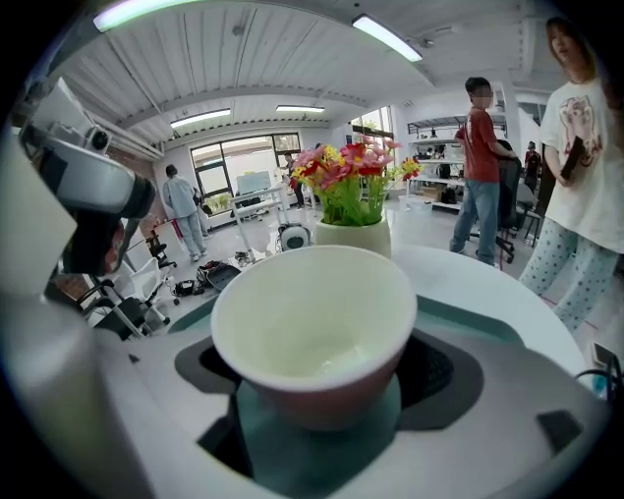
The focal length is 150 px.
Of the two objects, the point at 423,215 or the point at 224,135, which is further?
the point at 224,135

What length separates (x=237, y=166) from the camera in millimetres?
3862

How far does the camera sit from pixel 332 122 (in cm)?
407.1

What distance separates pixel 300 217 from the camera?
10.481 feet

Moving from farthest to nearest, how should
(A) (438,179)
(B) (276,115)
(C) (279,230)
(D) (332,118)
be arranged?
(D) (332,118) > (B) (276,115) > (A) (438,179) > (C) (279,230)

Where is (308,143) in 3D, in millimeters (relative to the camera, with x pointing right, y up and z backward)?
(-141, 3405, -4217)

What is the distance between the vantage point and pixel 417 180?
2.445 m

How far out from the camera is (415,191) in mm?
2790

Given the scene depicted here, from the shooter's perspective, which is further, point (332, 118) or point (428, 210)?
point (332, 118)

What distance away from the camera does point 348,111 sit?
3404 mm

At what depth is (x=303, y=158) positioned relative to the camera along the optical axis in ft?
0.529

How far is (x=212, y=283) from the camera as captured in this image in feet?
3.977

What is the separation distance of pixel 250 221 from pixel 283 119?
127.11 inches

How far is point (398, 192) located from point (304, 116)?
11.316 ft

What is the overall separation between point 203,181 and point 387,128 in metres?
6.655

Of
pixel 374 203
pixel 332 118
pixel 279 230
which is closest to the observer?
pixel 374 203

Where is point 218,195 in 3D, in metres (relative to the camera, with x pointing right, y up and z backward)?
(-2.807, 1.604, -3.936)

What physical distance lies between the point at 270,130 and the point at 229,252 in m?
3.951

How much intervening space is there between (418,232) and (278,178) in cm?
407.5

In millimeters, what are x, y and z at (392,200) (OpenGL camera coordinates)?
(1999, 1213, -3333)

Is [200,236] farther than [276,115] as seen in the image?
No

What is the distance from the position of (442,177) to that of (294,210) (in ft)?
11.586

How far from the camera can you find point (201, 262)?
2.049 metres
